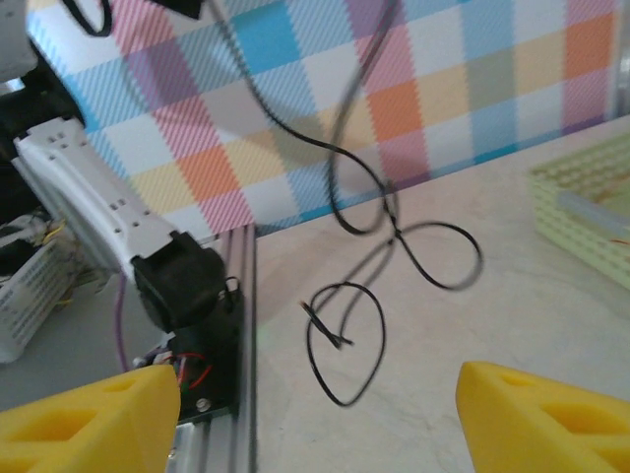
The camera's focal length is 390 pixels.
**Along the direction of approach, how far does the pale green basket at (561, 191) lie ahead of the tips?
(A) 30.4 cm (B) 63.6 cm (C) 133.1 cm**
(A)

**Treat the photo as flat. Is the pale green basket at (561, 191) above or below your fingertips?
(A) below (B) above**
(B)

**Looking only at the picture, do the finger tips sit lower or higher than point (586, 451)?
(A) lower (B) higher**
(B)

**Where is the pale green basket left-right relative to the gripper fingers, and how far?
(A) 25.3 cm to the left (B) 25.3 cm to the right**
(B)

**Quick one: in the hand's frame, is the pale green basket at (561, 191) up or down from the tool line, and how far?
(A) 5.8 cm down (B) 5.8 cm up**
(A)

